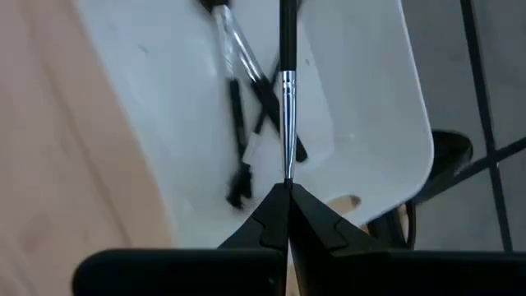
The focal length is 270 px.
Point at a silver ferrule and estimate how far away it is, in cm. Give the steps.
Location: (288, 106)
Edges: (288, 71), (288, 178)
Size in the image = 178 - 71 = 107 px
Real size: about 4.1 cm
Depth = focal length * real size / size in the image = 270 * 4.1 / 107 = 10.3 cm
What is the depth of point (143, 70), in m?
0.168
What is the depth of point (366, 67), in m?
0.156
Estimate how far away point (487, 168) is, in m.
1.535
